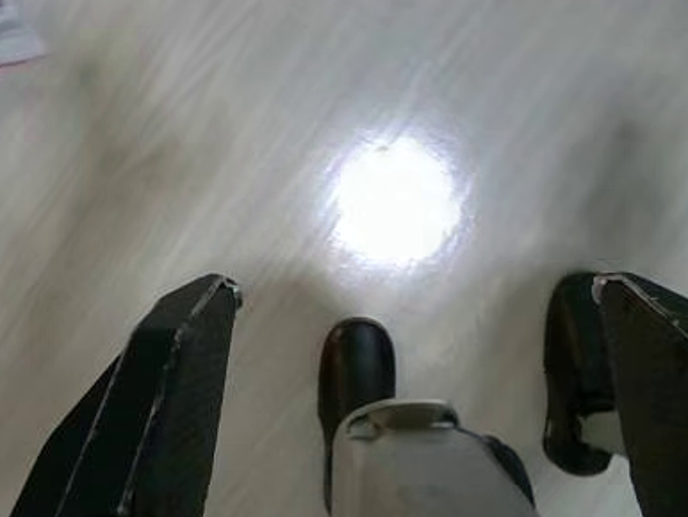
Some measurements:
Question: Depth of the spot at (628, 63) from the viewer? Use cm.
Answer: 64.7 cm.

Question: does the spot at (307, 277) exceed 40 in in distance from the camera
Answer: Nope.

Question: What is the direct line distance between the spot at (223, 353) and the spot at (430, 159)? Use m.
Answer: 0.553 m.

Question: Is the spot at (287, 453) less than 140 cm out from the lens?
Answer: Yep.

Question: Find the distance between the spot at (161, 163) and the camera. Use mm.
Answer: 634 mm.

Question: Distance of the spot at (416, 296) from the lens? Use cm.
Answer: 65.6 cm.

